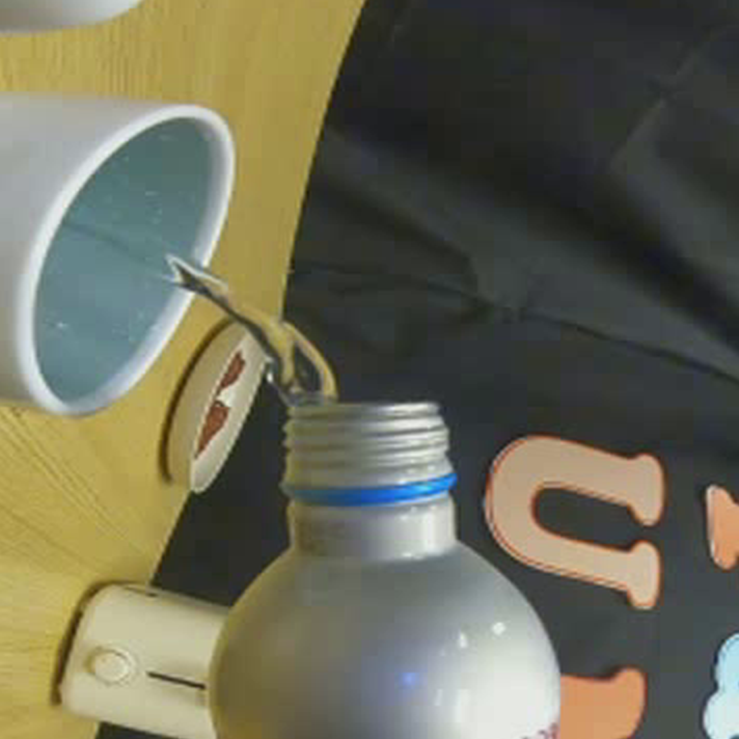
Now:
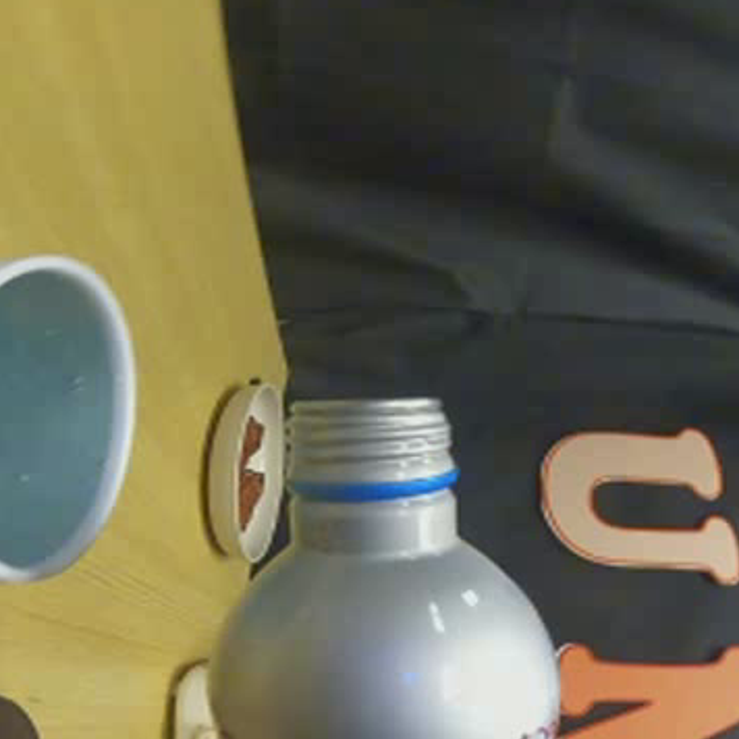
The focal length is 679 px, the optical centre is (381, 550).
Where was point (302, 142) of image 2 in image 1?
[376, 105]
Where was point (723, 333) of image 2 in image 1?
[709, 373]
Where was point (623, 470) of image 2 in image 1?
[572, 480]
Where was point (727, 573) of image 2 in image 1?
[642, 598]
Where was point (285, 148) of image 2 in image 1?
[358, 108]
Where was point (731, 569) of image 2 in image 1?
[647, 595]
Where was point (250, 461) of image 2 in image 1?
[222, 393]
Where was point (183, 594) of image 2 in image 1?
[118, 508]
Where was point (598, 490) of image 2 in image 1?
[542, 494]
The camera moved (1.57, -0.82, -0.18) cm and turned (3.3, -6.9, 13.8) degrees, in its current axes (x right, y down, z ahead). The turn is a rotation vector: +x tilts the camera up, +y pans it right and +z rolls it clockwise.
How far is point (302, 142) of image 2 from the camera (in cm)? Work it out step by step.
In image 1: (376, 105)
Lens distortion: too large to triangulate
Estimated depth ≈ 72.8 cm
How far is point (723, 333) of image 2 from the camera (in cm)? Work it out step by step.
In image 1: (709, 373)
Lens distortion: too large to triangulate
Estimated depth ≈ 105.1 cm
